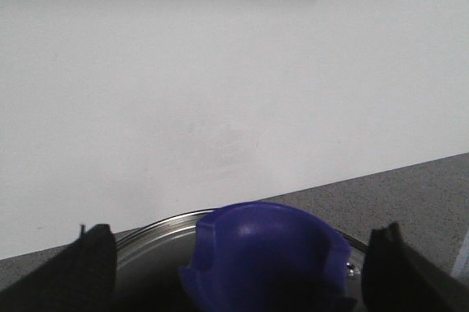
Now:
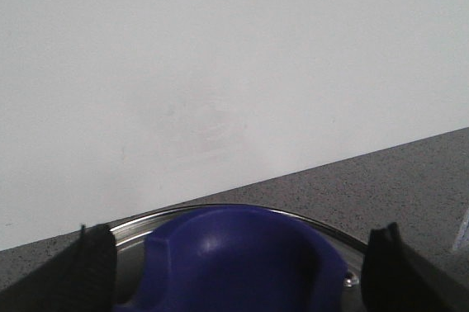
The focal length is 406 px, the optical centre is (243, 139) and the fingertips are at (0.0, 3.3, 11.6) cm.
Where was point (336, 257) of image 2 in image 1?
[343, 244]
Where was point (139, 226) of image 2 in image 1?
[167, 225]
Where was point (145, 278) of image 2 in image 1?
[198, 251]
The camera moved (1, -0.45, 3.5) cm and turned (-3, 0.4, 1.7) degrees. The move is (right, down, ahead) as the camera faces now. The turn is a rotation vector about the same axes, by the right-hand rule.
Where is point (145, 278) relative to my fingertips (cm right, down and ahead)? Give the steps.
Match in image 1: (198, 251)
Lens distortion: small
With the camera's turn undone = (198, 251) rotated by (3, -0.4, -1.7) degrees = (199, 230)
Shift in x = 199 − 145 = 54 px
Pixels from centre = 199 − 243 = -44 px
Depth = (focal length × move right − pixels from centre × move ahead) ÷ shift = (406 × 1 − (-44) × 3.5) ÷ 54 = (406 − (-154)) ÷ 54 = 560 ÷ 54 = 10.4 cm
Right of the camera = (x − centre x) × depth ÷ focal length = (145 − 243) × 10.4 ÷ 406 = -2.5 cm
Down from the camera = (y − centre y) × depth ÷ focal length = (278 − 139) × 10.4 ÷ 406 = 3.6 cm
Offset = (right, down, depth) − fingertips = (-2.5, 3.6, 10.4) − (0.0, 3.3, 11.6) = (-2.5, 0.3, -1.2) cm
Would the fingertips close on that exact spot? maybe
